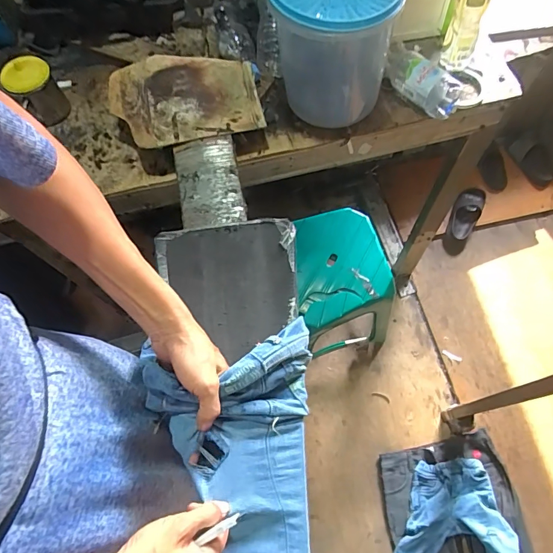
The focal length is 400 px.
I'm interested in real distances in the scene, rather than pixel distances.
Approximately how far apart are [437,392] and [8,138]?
4.546ft

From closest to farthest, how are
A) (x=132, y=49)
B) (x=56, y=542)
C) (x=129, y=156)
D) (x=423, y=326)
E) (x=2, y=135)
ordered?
(x=2, y=135) < (x=56, y=542) < (x=129, y=156) < (x=132, y=49) < (x=423, y=326)

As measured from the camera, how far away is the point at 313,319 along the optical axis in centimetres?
98.1

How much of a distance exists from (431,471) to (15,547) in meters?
1.214

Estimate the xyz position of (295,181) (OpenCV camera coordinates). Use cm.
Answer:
(7.8, -35.2, 151.9)

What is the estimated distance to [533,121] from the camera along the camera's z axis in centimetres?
159.2

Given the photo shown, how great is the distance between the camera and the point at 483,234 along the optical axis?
1.539m

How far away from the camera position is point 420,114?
2.341 feet

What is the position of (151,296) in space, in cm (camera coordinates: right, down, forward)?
(-12.6, 2.2, 41.8)

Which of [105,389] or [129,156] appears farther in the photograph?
[129,156]

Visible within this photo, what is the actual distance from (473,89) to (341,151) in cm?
27.1

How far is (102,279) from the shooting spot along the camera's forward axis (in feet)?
1.373

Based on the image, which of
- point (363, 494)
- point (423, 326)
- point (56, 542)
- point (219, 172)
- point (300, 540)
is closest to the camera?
point (56, 542)

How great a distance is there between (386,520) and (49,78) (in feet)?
4.661

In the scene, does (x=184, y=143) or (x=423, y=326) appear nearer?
(x=184, y=143)

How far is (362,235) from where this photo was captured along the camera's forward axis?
1042 millimetres

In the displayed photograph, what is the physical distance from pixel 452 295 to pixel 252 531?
1.229m

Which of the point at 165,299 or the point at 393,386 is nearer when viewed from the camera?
the point at 165,299

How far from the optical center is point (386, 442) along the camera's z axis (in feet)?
4.232

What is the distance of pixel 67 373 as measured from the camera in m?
0.390

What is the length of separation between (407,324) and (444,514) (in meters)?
0.621

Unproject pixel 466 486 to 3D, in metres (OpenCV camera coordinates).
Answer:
(0.601, 0.663, 1.163)

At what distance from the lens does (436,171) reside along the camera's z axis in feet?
5.000
